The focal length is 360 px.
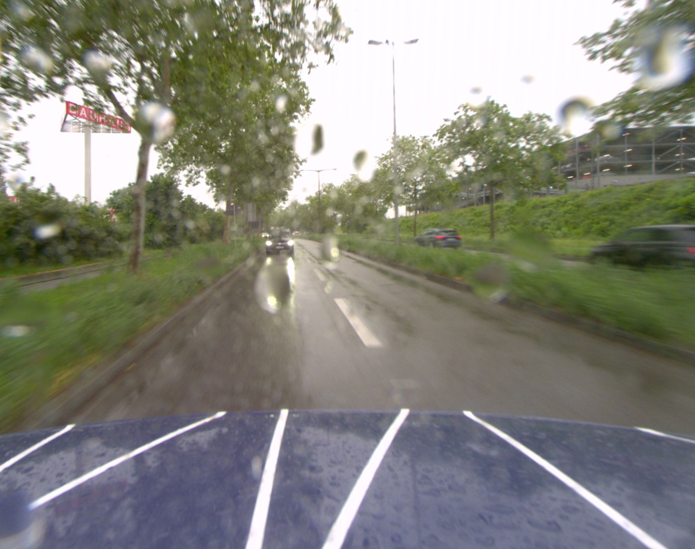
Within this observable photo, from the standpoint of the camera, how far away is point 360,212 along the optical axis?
230 ft

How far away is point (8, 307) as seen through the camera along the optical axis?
5.21 meters

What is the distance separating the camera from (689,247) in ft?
34.9

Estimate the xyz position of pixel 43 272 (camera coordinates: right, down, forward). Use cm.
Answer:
(-1231, 3, 1259)

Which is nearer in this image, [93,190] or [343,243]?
[343,243]

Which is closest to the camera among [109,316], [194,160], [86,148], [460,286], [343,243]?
[109,316]

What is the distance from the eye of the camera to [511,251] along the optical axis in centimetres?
2137

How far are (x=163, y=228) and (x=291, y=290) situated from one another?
2348 centimetres

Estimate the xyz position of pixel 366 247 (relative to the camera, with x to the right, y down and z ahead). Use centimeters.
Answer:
(86, -156, 2024)

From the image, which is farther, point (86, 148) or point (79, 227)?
point (86, 148)

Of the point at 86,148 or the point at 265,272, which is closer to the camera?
the point at 265,272

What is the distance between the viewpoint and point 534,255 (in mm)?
19422

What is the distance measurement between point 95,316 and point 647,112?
60.7 ft

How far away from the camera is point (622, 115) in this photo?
1319 centimetres

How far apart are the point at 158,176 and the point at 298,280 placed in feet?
76.2

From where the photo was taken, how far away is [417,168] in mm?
35681

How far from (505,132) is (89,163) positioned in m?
54.8

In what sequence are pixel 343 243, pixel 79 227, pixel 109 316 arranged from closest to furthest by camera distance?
1. pixel 109 316
2. pixel 79 227
3. pixel 343 243

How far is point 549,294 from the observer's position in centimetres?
659

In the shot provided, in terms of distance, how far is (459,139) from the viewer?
2563cm

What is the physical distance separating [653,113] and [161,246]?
28636 millimetres

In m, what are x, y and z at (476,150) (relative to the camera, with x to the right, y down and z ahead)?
(8.99, -9.01, 26.93)

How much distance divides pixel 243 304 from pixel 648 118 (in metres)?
14.3
